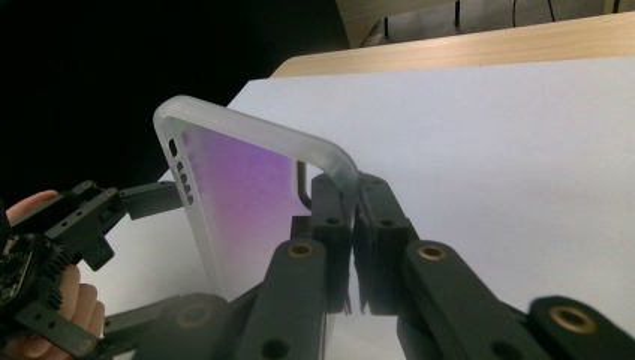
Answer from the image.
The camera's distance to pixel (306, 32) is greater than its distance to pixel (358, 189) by 1095 millimetres.
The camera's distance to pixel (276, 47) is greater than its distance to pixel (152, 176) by 245 millimetres.
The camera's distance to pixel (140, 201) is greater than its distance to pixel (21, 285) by 72 millimetres.
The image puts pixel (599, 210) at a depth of 197 millimetres.
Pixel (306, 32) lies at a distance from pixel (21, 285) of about 1194 millimetres.
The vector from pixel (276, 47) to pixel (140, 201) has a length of 991 millimetres.
